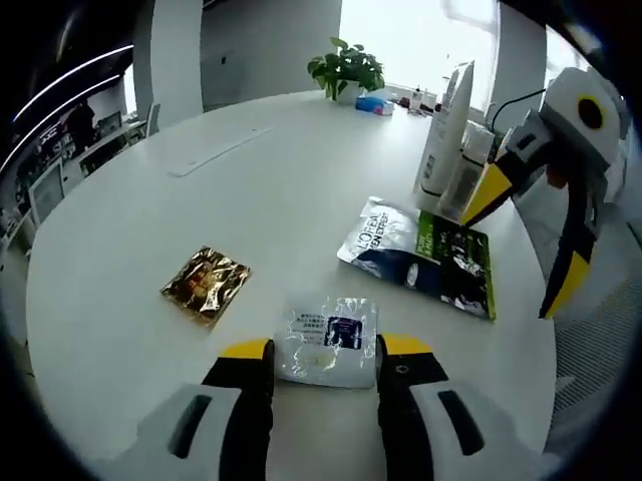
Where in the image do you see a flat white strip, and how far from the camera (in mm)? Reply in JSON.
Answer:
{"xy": [222, 150], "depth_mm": 352}

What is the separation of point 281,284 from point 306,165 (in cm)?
20.9

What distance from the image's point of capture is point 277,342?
119 millimetres

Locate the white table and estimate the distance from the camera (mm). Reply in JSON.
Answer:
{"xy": [261, 200], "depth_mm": 235}

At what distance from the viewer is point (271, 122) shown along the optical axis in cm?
51.5

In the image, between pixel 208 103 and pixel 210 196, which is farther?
pixel 208 103

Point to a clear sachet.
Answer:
[327,338]

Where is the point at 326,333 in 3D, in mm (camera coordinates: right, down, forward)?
(1, 57, 122)

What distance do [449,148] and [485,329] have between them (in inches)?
6.86

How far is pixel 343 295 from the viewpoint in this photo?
0.156 meters

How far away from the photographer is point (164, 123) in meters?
1.686

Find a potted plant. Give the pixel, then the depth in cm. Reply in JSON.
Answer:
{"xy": [346, 68], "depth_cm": 70.3}

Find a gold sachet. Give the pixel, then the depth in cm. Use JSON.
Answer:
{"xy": [206, 284], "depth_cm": 15.0}

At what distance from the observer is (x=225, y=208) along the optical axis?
22.2 centimetres

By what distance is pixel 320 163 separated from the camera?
0.315 metres

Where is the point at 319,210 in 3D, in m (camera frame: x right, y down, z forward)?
(-0.007, -0.032, 0.227)

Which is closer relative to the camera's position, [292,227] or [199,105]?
[292,227]

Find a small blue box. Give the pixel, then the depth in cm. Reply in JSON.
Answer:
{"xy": [373, 104], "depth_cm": 71.0}

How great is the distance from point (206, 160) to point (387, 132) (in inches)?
17.88

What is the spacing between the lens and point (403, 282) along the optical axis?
0.530ft

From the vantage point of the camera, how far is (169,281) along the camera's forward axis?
14.7 centimetres

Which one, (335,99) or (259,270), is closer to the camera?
(259,270)

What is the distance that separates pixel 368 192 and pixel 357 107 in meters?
0.703
